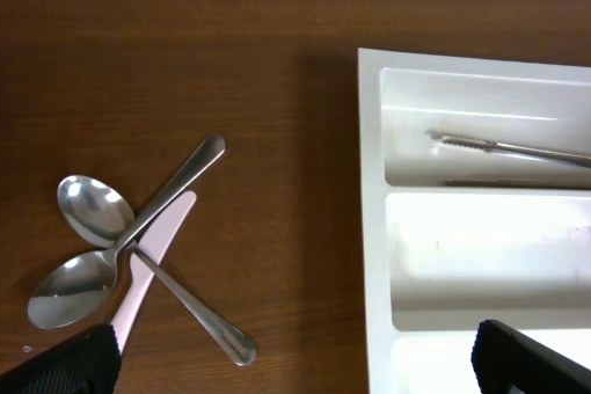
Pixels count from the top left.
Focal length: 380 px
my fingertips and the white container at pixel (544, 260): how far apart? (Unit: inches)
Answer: 12.4
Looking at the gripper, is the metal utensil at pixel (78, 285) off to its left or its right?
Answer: left
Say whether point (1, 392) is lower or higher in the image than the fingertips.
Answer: lower
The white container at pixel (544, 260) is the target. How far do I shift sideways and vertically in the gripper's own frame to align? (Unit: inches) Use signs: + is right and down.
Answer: [8.4, 4.4]
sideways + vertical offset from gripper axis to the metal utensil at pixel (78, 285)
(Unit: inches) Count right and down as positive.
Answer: [-6.2, 3.8]
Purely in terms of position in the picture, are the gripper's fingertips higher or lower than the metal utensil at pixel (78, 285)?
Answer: lower
